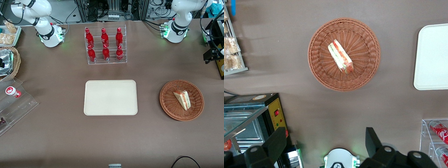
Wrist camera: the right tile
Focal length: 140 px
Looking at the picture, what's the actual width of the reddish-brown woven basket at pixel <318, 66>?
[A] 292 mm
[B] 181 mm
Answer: [A] 292 mm
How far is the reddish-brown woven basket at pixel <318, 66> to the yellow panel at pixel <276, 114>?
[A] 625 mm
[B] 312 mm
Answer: [B] 312 mm
